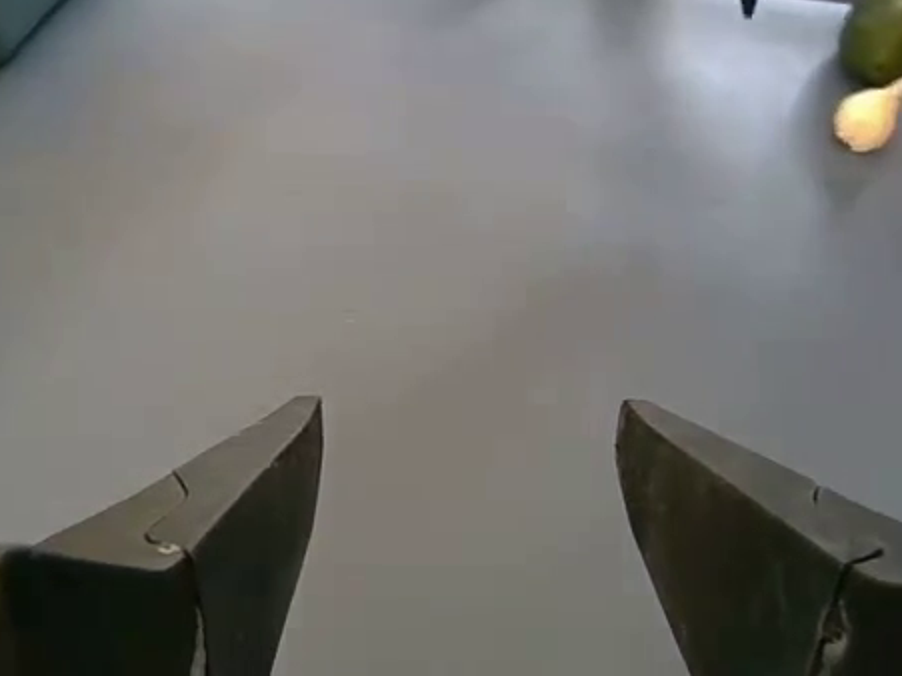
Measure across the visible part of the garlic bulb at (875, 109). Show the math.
Physical size ≈ 2.9 cm
Opposite edges: (846, 97), (896, 119)
Apparent size = √((896 - 846)² + (119 - 97)²) = 55 px
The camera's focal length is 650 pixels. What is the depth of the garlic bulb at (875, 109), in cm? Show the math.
Depth = focal length · physical size / apparent size = 650 · 2.9 / 55 = 34.3 cm
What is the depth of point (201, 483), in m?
0.074
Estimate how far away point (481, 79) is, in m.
0.389
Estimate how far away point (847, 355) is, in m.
0.305
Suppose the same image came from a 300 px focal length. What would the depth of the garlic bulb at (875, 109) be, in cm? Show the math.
Depth = focal length · physical size / apparent size = 300 · 2.9 / 55 = 15.8 cm
